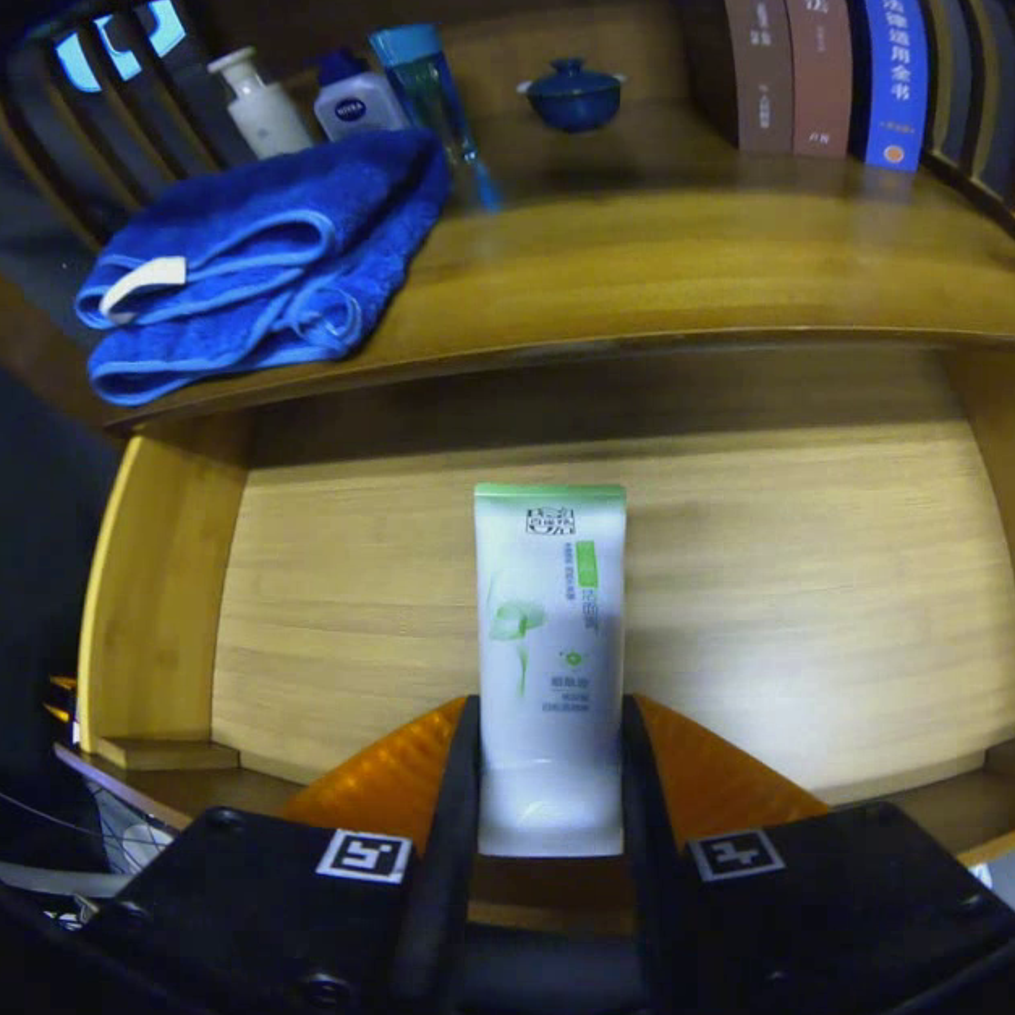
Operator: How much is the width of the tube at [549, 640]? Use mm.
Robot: 35 mm wide.
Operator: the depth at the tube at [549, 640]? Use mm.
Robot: Somewhere near 123 mm.
